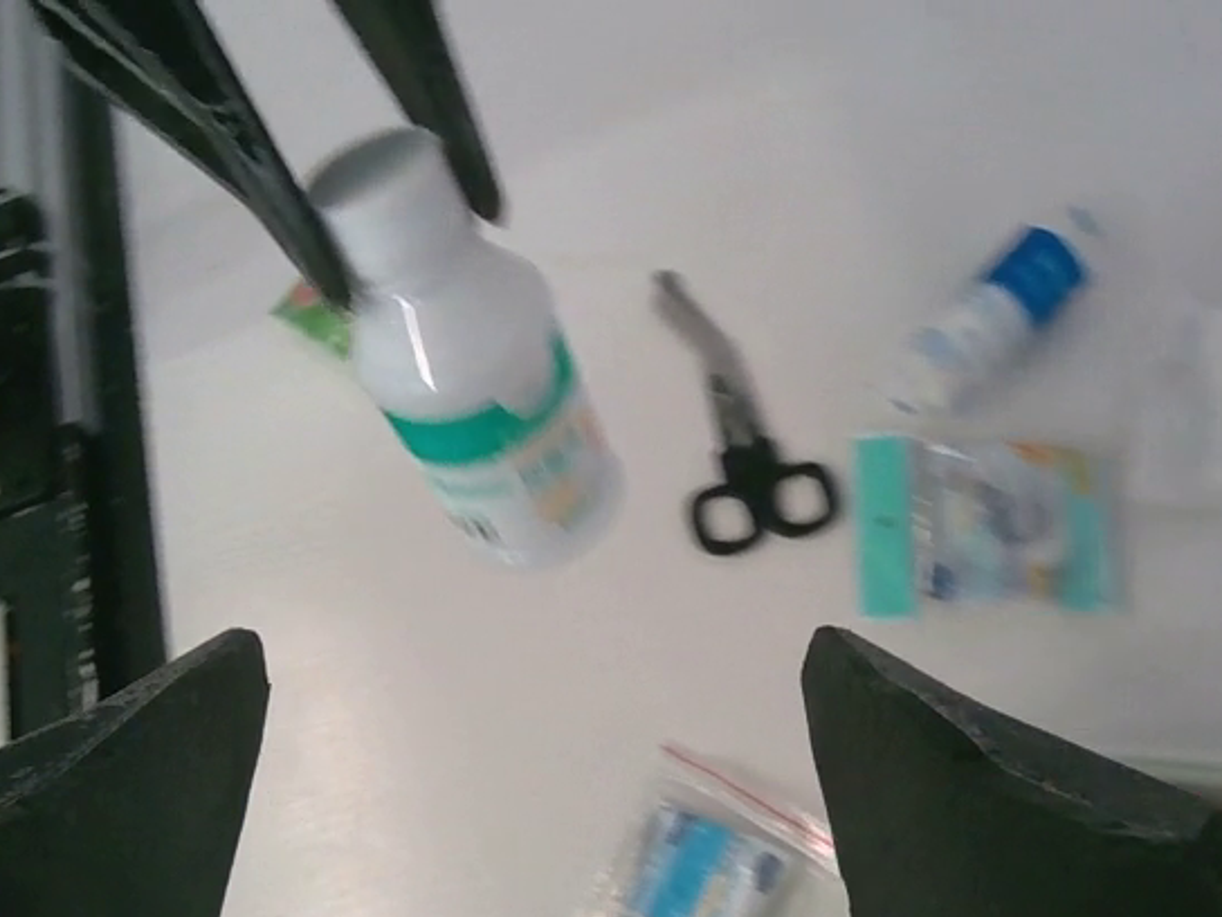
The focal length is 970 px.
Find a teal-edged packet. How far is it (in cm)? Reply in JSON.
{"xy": [982, 511], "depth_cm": 37.5}
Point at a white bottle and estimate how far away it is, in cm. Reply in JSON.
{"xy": [461, 353], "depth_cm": 19.3}
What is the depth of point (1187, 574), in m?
0.37
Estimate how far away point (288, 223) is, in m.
0.18
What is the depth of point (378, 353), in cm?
19.8
